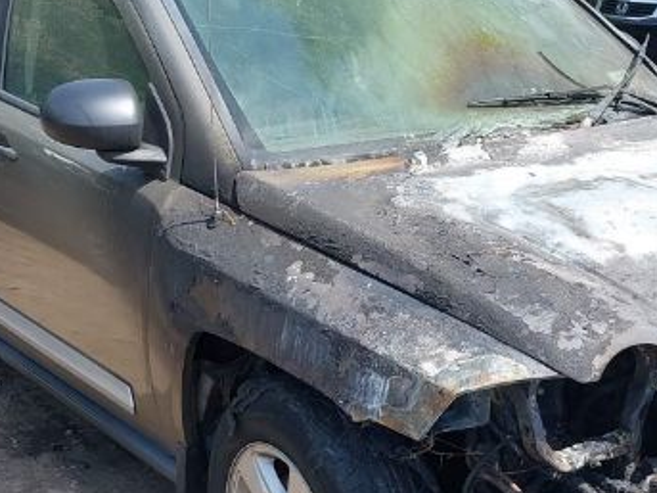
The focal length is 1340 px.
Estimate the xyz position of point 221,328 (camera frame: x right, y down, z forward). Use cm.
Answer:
(-27, 21, 341)

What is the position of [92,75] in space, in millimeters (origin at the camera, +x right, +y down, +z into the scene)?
(-717, -518, 4080)

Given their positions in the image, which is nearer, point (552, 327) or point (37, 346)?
point (552, 327)

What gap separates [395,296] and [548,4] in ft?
6.22

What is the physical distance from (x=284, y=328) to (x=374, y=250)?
286mm

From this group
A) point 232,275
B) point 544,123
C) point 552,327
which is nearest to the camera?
point 552,327

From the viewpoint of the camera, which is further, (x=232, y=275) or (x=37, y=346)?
(x=37, y=346)

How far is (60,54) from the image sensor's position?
4.30 m

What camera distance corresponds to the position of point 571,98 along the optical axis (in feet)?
13.8

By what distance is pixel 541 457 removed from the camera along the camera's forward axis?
2.85 meters

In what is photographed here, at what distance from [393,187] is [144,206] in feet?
2.39

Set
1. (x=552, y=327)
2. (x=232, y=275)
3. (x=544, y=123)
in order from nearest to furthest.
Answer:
1. (x=552, y=327)
2. (x=232, y=275)
3. (x=544, y=123)

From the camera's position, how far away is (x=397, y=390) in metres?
2.82

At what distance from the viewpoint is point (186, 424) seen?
3.71 m

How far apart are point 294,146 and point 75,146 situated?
598 mm

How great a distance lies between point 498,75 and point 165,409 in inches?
56.9

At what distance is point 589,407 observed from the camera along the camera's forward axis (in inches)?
122

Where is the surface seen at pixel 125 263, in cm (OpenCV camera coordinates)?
(-58, 5, 383)

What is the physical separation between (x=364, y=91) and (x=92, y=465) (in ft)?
5.99

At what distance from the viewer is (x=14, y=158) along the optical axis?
4.36m

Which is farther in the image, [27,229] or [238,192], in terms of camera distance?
[27,229]

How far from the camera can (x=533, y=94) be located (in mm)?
4136

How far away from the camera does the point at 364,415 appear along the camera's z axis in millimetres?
2874
